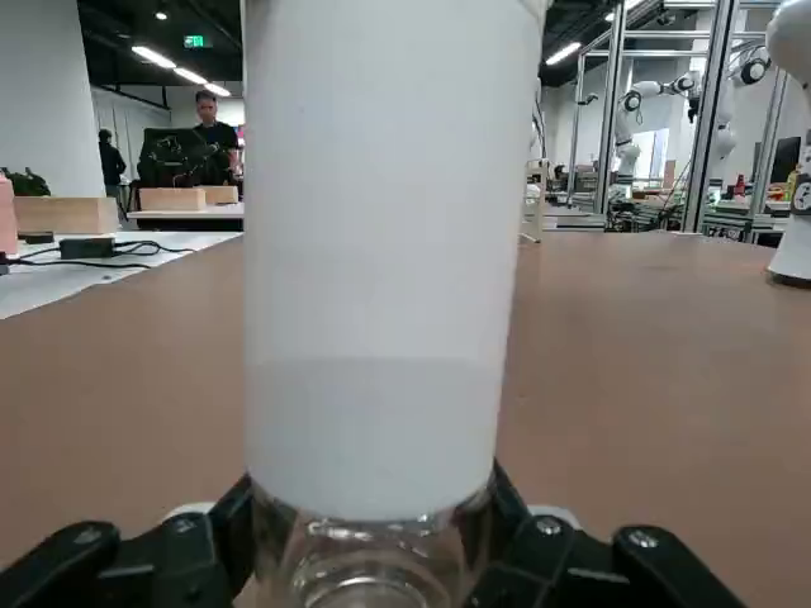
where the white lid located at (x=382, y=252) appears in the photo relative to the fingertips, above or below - Above.
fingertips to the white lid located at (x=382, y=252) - 0.10 m.
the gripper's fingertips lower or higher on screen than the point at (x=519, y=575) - Higher.
